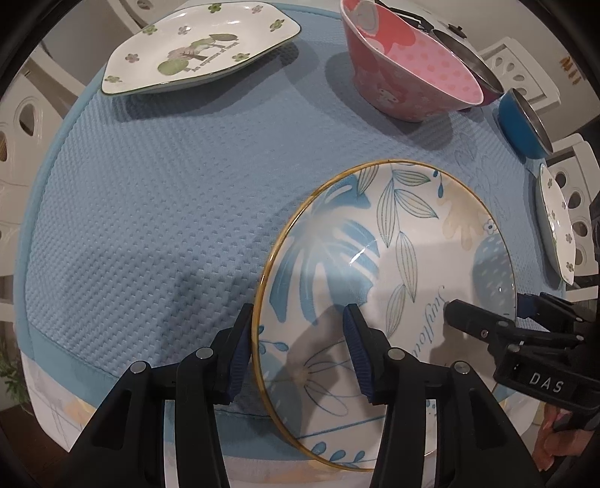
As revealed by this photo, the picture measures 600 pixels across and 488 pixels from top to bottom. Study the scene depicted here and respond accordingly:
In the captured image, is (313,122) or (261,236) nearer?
(261,236)

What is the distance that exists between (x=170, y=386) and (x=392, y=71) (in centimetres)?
20.7

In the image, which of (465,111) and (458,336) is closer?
(458,336)

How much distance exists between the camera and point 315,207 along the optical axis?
128 millimetres

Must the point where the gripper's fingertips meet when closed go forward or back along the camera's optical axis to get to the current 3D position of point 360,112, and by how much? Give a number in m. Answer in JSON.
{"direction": "forward", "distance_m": 0.033}

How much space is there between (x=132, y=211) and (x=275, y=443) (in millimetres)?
181

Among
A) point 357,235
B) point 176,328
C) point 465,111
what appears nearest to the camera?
point 176,328

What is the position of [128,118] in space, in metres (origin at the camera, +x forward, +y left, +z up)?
(0.133, 0.146, 0.114)

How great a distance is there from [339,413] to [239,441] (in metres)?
0.069

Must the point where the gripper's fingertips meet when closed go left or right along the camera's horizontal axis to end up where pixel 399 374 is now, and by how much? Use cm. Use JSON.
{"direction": "right", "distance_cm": 3.5}

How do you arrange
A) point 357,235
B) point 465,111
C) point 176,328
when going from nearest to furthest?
point 176,328 → point 357,235 → point 465,111

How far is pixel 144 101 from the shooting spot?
0.138m

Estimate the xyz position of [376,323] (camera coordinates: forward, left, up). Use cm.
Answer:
(13.6, -5.0, -4.6)

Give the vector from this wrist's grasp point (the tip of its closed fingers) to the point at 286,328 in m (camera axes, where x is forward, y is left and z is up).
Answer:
(-0.011, 0.006, -0.007)

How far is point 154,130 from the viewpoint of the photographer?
135 millimetres

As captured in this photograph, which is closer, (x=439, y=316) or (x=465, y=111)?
(x=439, y=316)

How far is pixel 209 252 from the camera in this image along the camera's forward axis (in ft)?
0.418

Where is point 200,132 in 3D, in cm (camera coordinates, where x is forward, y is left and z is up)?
(14.0, 7.0, 8.5)

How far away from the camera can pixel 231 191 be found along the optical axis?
0.445 feet

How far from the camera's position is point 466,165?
175 millimetres

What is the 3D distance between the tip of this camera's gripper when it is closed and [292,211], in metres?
0.059

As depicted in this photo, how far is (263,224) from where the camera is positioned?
135mm

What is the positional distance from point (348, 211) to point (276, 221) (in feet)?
0.144

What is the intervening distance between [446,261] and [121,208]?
0.240 metres

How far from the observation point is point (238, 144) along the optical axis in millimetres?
142

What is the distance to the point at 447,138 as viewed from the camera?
17.7 cm

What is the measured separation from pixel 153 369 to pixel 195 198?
0.102m
